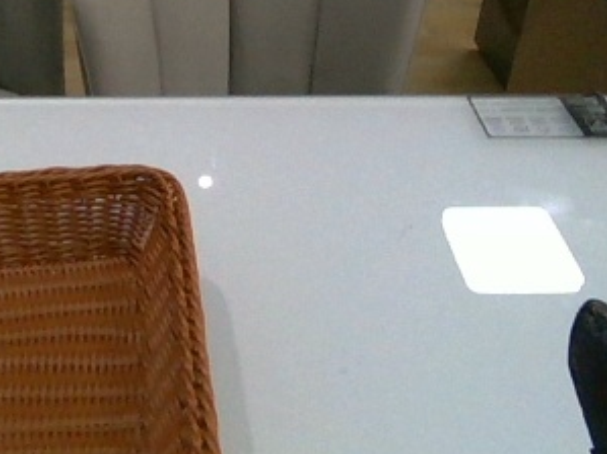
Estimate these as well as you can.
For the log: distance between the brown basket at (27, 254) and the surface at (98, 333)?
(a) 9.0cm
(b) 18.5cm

(a)

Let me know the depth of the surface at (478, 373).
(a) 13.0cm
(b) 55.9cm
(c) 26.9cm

(b)

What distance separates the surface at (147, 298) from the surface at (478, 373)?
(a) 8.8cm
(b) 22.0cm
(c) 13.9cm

(b)

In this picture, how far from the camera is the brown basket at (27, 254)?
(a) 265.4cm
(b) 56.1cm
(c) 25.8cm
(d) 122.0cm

(b)

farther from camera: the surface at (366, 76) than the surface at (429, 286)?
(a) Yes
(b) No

(a)

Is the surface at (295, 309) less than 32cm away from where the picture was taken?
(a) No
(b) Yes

(a)

